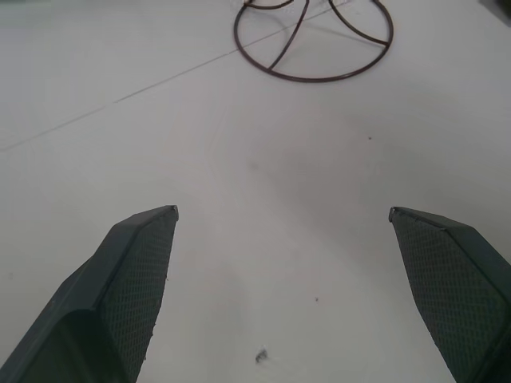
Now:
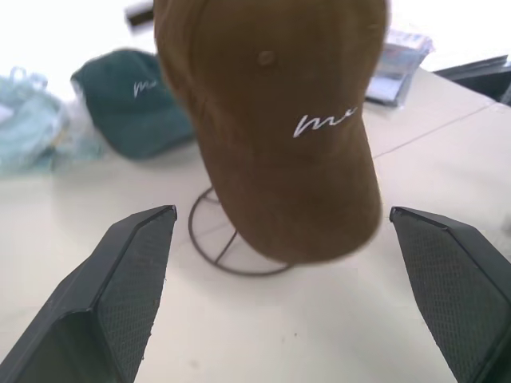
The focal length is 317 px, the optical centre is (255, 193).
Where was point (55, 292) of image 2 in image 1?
on the gripper
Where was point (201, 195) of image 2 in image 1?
[247, 3]
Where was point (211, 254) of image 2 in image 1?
[264, 61]
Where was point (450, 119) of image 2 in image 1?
out of view
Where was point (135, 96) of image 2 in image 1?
out of view
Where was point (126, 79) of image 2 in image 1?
out of view
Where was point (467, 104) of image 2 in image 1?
out of view
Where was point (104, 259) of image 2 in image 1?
on the gripper
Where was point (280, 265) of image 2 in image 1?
[350, 69]
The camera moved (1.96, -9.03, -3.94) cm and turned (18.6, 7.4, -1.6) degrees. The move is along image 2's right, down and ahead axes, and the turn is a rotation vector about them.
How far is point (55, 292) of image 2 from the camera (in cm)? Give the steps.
In image 1: it moves with the camera, so can't triangulate
Depth by eye ≈ 6.1 cm
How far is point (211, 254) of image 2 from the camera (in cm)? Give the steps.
In image 1: (264, 61)
Lens distortion: small
Corrected for the turn = (264, 61) rotated by (-18.6, -7.4, 1.6) degrees = (226, 170)
Disparity in y = 170 - 254 = -84 px
Pixels from centre = 170 - 193 = -23 px
Depth = (focal length · move down - pixels from centre · move ahead) / disparity = (317 · (-9.03) - (-23) · (-3.94)) / (-84) = (-2862.51 - 90.62) / (-84) = -2953.13 / (-84) = 35.2 cm
